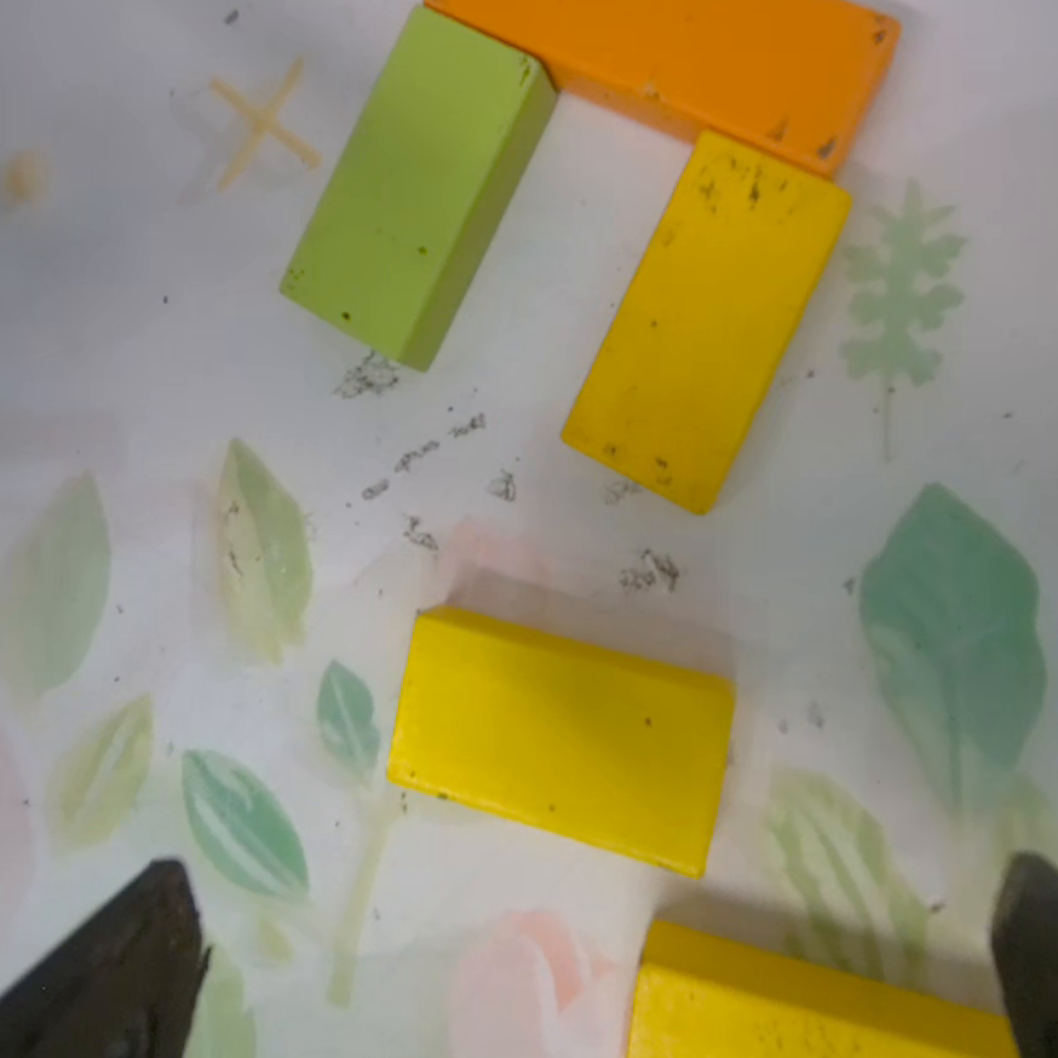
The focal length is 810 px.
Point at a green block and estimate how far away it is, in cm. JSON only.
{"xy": [456, 110], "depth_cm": 15.3}
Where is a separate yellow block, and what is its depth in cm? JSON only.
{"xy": [763, 1034], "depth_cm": 13.5}
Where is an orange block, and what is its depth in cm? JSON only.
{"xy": [666, 30], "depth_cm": 14.7}
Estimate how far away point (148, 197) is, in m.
0.18
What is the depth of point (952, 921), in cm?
14.4
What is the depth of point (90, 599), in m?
0.18
